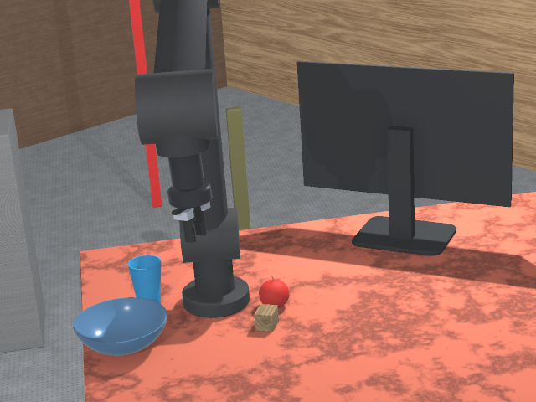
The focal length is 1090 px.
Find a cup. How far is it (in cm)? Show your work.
Position in the image: (146, 276)
Endpoints: (144, 255), (144, 297)
Size in pixels = 297 - 255 = 42 px
Real size ≈ 9.4 cm
Distance = focal length * real size / size in pixels = 1090 * 9.4 / 42 = 244.0 cm
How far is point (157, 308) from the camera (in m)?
2.244
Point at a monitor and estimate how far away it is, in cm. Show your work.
Position in the image: (407, 142)
Endpoints: (302, 155), (511, 166)
Size in pixels = sqrt((511 - 302)^2 + (166 - 155)^2) = 209 px
Real size ≈ 50.2 cm
Distance = focal length * real size / size in pixels = 1090 * 50.2 / 209 = 261.8 cm
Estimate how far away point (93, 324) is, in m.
2.240
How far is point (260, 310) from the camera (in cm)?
223.0
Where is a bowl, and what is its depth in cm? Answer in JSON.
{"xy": [121, 325], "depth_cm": 226.2}
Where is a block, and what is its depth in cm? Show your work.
Position in the image: (266, 317)
Endpoints: (266, 304), (266, 331)
Size in pixels = 331 - 304 = 27 px
Real size ≈ 5.6 cm
Distance = focal length * real size / size in pixels = 1090 * 5.6 / 27 = 226.1 cm
